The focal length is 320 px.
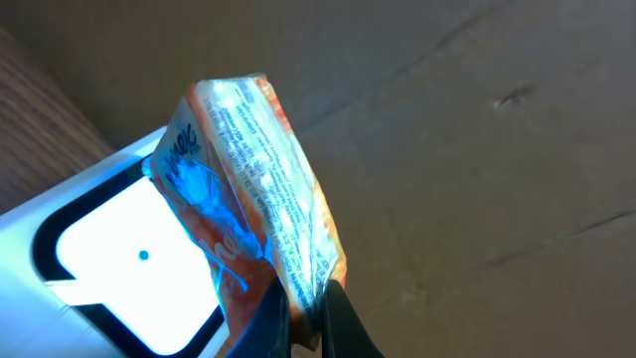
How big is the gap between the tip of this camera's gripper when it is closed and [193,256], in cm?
6.3

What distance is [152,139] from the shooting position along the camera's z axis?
14.0cm

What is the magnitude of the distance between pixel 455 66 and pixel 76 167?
0.223 meters

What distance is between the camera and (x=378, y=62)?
18.2 centimetres

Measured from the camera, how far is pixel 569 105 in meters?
0.171

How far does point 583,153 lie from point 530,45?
7.0 centimetres

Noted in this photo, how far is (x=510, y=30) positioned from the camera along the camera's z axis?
0.163 metres

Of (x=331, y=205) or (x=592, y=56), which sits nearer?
(x=592, y=56)

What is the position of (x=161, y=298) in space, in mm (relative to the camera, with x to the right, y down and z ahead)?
(-56, 45, 118)

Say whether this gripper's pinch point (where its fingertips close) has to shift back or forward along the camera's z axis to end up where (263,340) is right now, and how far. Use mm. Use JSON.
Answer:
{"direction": "back", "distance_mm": 34}

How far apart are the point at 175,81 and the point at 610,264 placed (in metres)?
0.303

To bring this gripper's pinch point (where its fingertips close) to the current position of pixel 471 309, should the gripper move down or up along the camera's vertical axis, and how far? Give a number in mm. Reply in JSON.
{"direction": "down", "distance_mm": 64}

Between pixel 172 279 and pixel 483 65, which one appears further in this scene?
pixel 483 65

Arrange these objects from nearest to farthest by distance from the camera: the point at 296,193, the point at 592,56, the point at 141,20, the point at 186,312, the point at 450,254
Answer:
the point at 296,193
the point at 186,312
the point at 592,56
the point at 141,20
the point at 450,254

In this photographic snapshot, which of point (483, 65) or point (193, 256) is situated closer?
point (193, 256)

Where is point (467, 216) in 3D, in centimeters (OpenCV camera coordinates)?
(9.9, 2.5, 20.9)

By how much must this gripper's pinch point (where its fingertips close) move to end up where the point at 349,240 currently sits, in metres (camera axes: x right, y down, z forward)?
(0.025, 0.011, 0.140)

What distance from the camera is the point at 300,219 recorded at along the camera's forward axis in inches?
3.44

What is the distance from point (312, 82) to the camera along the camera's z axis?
194 mm

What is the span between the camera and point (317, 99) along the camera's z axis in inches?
7.77

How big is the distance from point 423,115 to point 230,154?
0.458 feet

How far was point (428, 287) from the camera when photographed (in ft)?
0.782

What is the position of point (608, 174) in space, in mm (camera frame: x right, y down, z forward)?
(167, -2, 181)

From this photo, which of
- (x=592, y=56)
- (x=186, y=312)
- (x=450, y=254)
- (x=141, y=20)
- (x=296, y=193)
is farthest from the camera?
(x=450, y=254)

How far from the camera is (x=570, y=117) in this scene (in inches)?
6.83

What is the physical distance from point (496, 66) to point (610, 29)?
5.0cm

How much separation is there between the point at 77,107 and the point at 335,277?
209 millimetres
